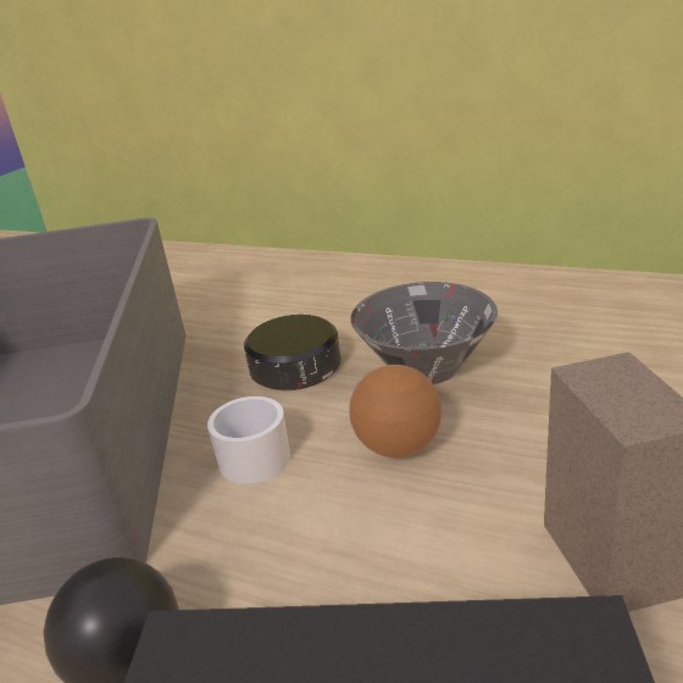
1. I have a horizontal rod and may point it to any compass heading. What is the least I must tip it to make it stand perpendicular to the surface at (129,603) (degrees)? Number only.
52
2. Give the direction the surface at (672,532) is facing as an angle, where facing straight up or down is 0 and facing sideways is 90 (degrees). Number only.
90
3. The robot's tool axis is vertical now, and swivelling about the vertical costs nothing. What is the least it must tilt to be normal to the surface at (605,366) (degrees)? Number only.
0
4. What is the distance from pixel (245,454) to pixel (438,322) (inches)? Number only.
9
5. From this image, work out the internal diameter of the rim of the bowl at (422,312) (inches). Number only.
5
